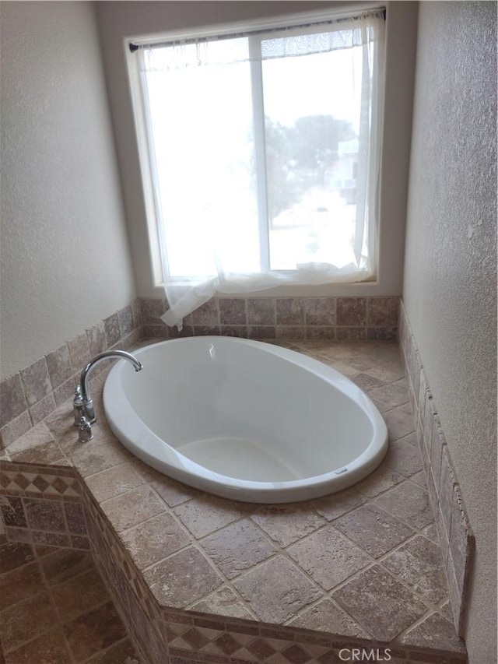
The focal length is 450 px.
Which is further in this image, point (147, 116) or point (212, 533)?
point (147, 116)

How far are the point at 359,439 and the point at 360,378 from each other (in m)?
0.42

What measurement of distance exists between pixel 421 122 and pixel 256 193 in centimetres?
90

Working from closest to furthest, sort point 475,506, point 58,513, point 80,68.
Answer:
1. point 475,506
2. point 58,513
3. point 80,68

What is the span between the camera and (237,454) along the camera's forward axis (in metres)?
2.32

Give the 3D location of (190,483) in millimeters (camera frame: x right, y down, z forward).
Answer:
(-189, 485, 1455)

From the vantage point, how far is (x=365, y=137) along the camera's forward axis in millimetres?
2217

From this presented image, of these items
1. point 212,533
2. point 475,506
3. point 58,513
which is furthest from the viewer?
point 58,513

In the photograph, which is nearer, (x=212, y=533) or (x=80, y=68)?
(x=212, y=533)

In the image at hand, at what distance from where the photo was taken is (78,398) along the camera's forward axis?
1.81m

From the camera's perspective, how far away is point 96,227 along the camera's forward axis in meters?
2.29

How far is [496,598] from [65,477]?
4.58ft

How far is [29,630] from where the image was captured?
1513 mm

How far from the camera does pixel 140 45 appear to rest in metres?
2.33

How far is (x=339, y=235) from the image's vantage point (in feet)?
7.89

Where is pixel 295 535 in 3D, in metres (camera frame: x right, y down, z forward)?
(0.13, 0.56, 1.26)

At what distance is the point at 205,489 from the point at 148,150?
1885mm

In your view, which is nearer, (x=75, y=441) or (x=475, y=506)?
(x=475, y=506)

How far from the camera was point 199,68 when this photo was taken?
228cm

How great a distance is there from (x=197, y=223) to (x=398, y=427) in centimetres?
151

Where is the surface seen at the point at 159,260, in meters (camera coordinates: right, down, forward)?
(-0.54, -0.43, 2.70)

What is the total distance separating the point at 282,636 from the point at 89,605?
90 centimetres

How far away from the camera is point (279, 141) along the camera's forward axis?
91.7 inches
